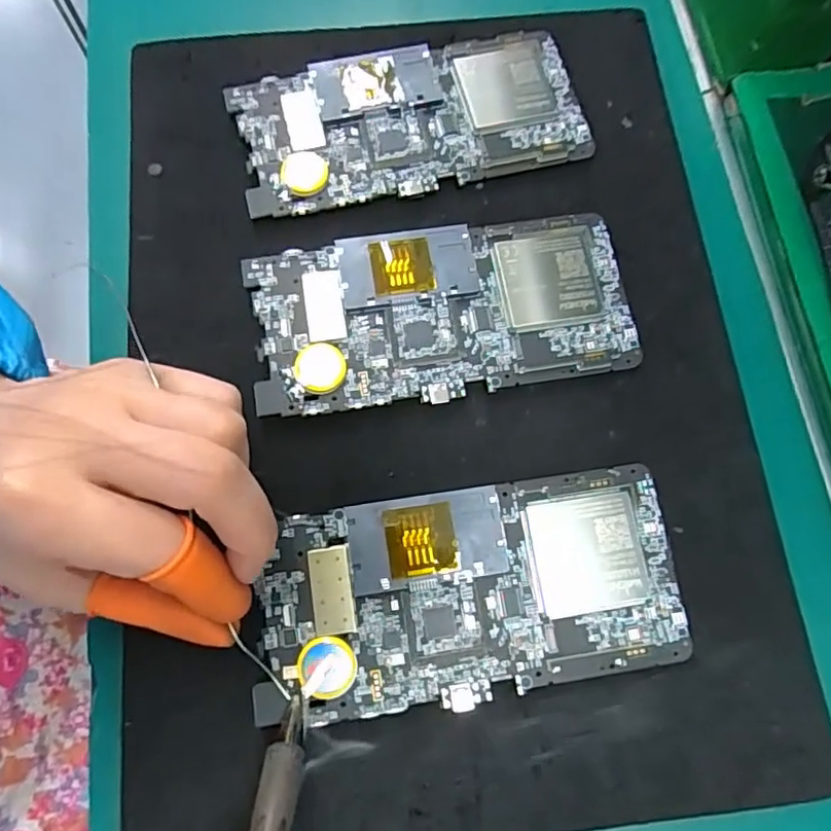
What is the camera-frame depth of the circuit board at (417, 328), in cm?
24.1
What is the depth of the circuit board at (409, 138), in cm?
26.2
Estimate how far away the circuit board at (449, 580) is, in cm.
21.5
